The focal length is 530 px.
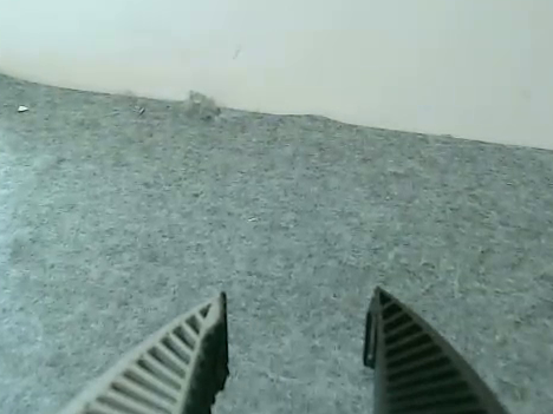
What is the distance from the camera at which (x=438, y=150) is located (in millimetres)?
423

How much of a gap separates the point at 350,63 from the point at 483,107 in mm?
112

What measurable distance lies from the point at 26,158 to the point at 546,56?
15.40 inches

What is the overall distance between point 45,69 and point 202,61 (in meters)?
0.16

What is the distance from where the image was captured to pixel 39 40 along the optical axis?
48.8 centimetres

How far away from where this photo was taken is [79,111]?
18.27 inches

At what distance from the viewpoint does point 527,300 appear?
295 millimetres

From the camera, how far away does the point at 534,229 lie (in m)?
0.34

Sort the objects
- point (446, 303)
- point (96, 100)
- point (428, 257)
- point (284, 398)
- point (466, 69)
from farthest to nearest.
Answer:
1. point (96, 100)
2. point (466, 69)
3. point (428, 257)
4. point (446, 303)
5. point (284, 398)

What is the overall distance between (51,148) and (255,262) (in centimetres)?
20.6

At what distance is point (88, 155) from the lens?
0.41m

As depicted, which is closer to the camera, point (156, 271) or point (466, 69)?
point (156, 271)

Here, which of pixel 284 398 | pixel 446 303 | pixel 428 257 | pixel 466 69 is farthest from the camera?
pixel 466 69

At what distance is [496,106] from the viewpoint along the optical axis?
422mm

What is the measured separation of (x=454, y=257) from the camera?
0.32 meters

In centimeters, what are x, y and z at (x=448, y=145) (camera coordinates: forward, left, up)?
(43.0, -13.9, 5.0)

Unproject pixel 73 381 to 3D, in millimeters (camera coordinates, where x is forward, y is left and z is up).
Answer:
(248, 94, -81)

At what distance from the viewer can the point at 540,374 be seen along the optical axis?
0.26 m

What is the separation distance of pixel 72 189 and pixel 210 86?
16.0 cm

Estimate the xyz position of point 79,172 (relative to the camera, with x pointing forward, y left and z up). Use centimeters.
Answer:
(38.8, 14.2, 2.5)

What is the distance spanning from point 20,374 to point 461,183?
1.000 ft

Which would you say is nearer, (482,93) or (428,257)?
(428,257)

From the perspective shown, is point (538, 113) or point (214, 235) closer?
point (214, 235)
